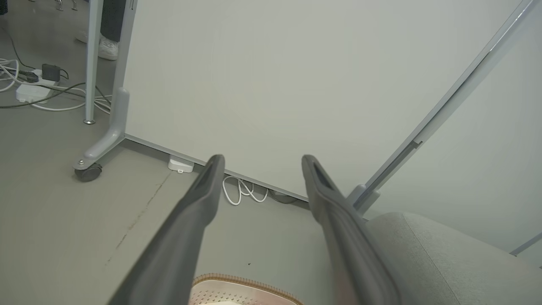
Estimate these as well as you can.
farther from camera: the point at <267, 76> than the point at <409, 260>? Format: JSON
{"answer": true}
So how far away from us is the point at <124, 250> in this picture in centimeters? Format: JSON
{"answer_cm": 51.3}
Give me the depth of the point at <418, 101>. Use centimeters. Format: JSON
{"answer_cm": 69.6}
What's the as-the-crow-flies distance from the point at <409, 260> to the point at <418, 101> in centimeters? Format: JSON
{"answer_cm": 50.4}
